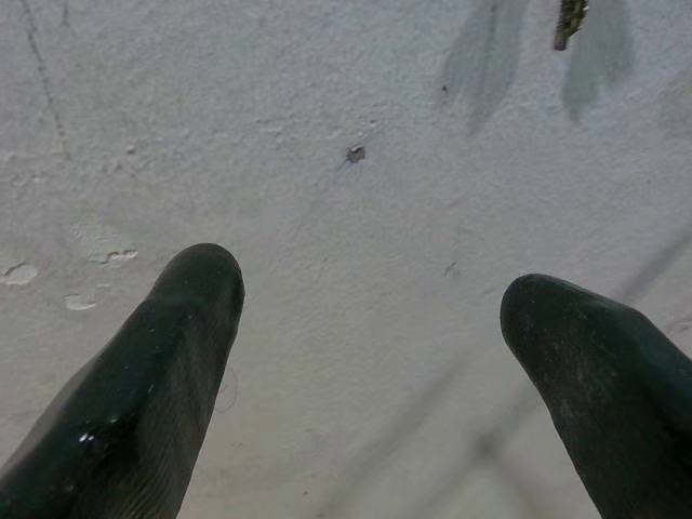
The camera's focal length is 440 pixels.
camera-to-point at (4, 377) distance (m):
0.201
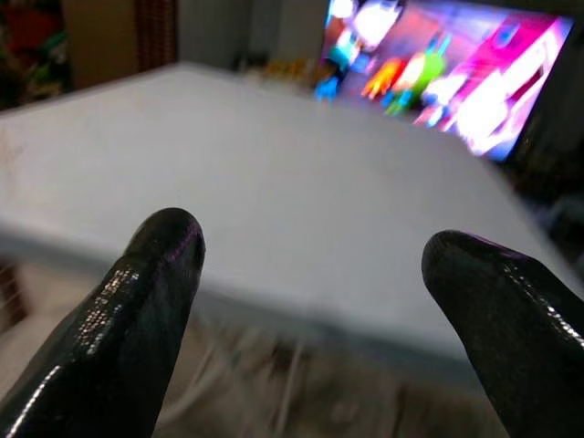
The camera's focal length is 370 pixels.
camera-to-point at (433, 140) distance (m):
0.856
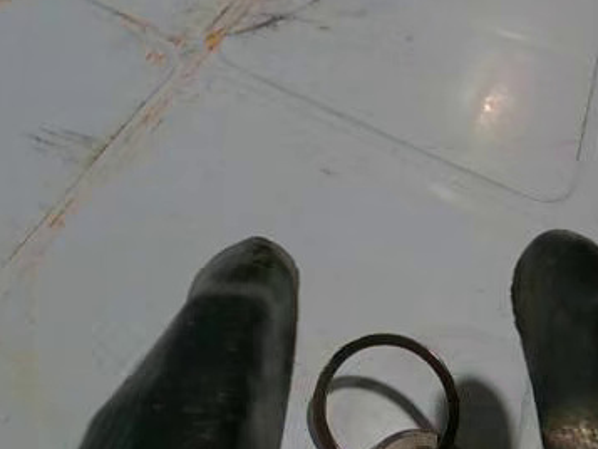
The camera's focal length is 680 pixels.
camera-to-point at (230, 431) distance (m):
0.064
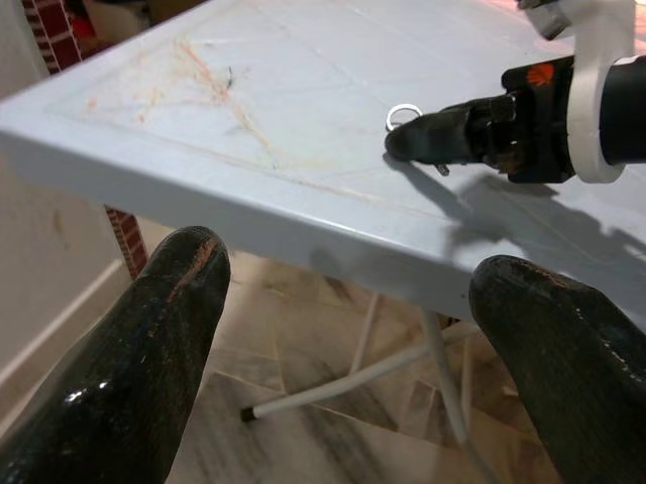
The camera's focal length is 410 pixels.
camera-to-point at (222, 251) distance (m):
0.096
